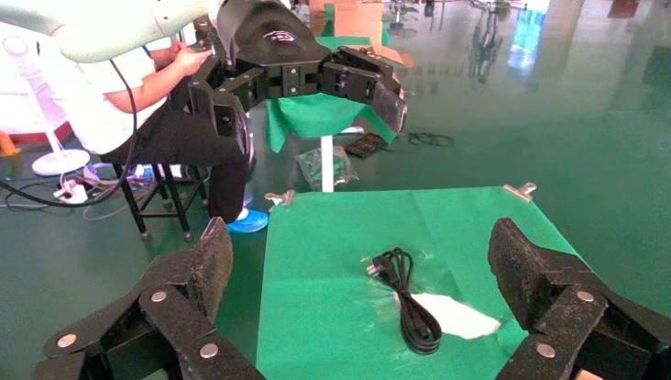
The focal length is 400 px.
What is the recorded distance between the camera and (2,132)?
94.94 inches

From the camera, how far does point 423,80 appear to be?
11.093ft

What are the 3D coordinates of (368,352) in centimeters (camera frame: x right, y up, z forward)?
(4.7, -23.4, 56.5)

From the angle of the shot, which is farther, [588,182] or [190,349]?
[588,182]

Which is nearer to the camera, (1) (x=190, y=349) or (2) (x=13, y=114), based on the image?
(1) (x=190, y=349)

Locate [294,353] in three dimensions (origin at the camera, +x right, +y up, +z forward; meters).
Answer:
(-0.059, -0.235, 0.564)

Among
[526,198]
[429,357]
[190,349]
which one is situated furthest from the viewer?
[526,198]

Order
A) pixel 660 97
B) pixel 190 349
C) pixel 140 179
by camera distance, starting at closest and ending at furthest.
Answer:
1. pixel 190 349
2. pixel 140 179
3. pixel 660 97

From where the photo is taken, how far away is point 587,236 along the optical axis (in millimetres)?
1761

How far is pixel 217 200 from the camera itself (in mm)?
1678

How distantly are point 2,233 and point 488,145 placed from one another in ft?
8.527

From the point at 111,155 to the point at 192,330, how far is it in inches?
60.59

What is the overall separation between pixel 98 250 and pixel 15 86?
54.35 inches

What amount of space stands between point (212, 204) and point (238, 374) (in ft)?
5.646

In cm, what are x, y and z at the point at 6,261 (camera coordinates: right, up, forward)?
(-140.3, -30.3, 166.9)

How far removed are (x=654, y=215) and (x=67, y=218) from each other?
2815 millimetres

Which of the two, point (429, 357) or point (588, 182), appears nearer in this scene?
point (429, 357)

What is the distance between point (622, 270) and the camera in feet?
5.232

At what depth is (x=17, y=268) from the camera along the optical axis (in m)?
1.636

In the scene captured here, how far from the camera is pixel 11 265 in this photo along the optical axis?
1.649 meters

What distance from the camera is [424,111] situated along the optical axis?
9.377 feet

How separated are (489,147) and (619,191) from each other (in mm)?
701

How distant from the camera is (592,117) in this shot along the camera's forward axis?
9.233 feet
